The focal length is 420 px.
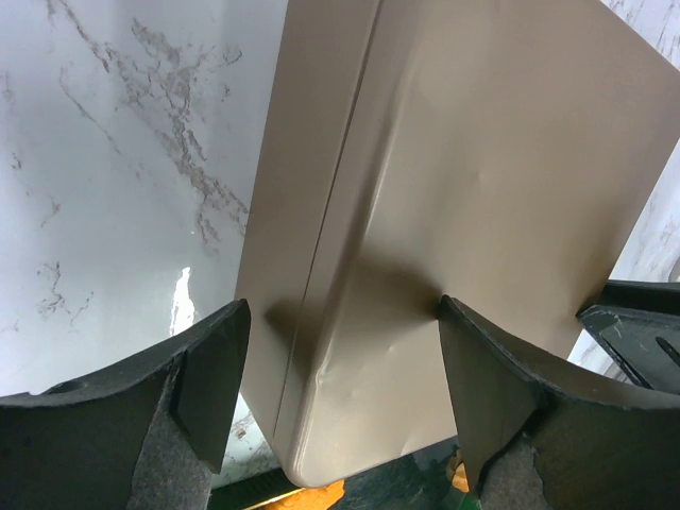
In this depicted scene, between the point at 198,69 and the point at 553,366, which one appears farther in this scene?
the point at 198,69

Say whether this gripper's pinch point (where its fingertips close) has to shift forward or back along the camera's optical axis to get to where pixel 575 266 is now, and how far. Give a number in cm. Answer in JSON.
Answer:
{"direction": "forward", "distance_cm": 4.6}

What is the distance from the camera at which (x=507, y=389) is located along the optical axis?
84 mm

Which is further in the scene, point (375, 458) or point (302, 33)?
point (375, 458)

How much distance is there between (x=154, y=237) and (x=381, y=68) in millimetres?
99

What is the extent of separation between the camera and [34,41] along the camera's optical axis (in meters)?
0.11

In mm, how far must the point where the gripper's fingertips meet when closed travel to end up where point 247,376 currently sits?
50

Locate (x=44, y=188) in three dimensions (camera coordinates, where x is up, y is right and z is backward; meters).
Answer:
(0.020, -0.092, -0.125)

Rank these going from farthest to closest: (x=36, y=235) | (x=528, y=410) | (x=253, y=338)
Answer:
(x=253, y=338), (x=36, y=235), (x=528, y=410)

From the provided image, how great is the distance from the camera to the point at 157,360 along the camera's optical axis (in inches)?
3.52

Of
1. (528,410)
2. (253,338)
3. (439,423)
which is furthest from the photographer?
(439,423)

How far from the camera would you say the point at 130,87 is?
126mm

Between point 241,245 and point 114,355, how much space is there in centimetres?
6.4

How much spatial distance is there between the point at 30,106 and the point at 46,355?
0.08 meters

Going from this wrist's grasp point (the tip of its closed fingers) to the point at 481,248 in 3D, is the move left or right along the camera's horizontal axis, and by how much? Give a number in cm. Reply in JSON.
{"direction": "right", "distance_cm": 4.9}

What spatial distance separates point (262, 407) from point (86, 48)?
0.420 feet

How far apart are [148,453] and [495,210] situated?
0.12m

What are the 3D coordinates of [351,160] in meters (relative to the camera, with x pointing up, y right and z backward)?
(0.025, 0.001, -0.111)

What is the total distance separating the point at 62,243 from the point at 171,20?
0.257 ft

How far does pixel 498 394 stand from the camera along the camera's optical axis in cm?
8.9

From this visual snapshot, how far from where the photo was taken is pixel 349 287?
0.12 metres

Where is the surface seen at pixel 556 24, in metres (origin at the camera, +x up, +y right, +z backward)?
(0.068, 0.062, -0.121)

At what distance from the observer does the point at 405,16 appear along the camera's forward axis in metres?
0.10

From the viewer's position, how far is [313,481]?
14.9cm

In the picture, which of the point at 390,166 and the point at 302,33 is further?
the point at 302,33

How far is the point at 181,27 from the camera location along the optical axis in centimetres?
12.7

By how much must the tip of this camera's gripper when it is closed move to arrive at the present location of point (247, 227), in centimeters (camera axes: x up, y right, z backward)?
(3.0, -3.8, -1.7)
